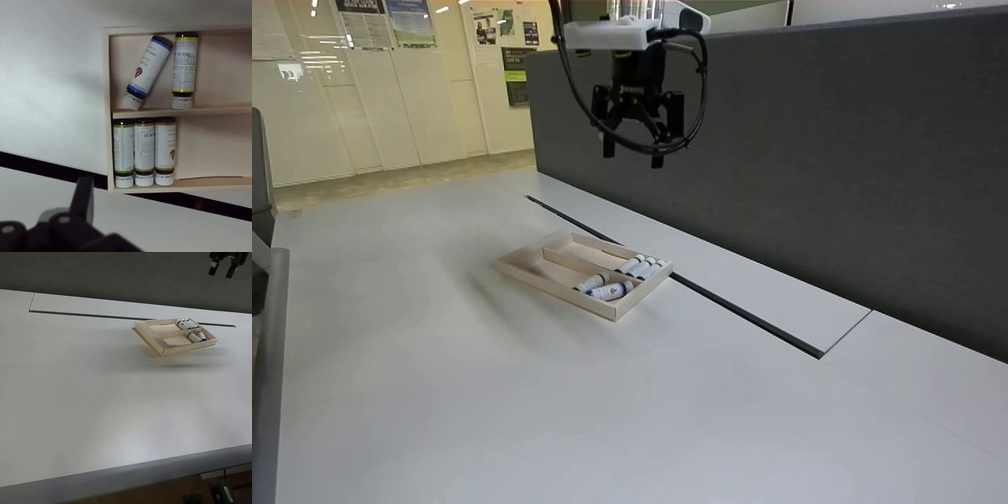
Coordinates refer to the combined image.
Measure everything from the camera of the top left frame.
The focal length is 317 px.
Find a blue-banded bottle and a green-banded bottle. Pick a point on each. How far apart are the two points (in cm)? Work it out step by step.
Blue-banded bottle: at (148, 69), depth: about 33.1 cm
Green-banded bottle: at (124, 149), depth: about 35.6 cm
Difference in the image plane: about 8.6 cm
Depth difference = 35.6 - 33.1 = 2.5 cm
Total distance = sqrt(difference in the image plane^2 + depth difference^2) = sqrt(8.6^2 + 2.5^2) = 9.0 cm
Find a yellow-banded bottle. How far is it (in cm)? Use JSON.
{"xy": [184, 68], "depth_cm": 33.4}
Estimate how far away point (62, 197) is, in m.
0.394
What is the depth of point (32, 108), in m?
0.360
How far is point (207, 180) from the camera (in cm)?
38.5
